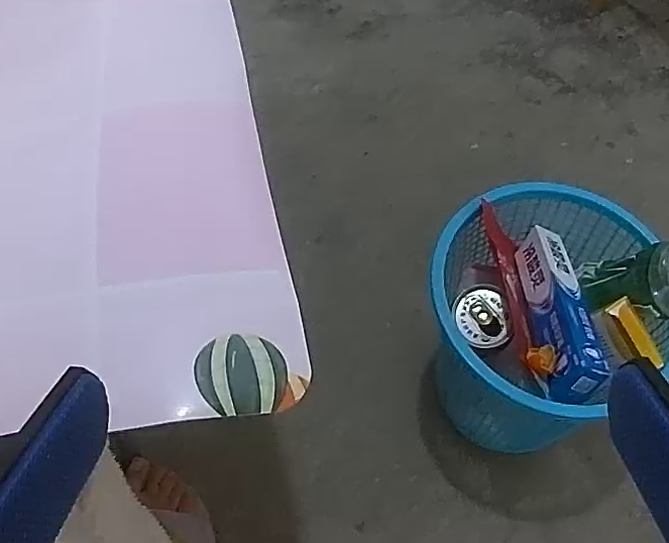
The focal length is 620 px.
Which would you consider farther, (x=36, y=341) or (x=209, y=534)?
(x=209, y=534)

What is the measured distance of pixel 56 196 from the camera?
0.778 ft

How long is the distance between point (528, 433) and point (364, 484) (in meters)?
0.193

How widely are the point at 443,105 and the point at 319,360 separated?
0.493m

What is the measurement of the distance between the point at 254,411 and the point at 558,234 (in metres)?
0.502

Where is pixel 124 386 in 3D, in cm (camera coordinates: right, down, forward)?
(-6.8, 3.8, 19.3)

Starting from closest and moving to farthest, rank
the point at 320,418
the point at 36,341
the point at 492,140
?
the point at 36,341 → the point at 320,418 → the point at 492,140

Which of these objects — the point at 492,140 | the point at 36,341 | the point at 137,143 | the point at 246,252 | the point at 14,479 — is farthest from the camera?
the point at 492,140

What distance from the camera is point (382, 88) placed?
39.33 inches

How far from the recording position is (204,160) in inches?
9.97

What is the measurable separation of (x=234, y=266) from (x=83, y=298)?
0.186ft

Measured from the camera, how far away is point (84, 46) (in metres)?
0.298

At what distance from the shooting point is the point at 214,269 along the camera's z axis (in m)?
0.221

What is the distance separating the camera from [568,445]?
65.9 cm

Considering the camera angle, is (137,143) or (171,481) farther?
(171,481)

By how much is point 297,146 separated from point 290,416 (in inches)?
16.54

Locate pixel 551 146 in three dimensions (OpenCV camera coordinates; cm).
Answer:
(34.3, -19.3, 92.9)

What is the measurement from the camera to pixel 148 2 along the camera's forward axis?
324 millimetres

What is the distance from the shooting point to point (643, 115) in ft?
3.235

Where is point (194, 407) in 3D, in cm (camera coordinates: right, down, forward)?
(-4.4, 4.3, 19.0)

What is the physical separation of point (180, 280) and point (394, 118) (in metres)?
0.795

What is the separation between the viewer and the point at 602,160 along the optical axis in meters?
0.917

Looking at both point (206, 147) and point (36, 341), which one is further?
point (206, 147)
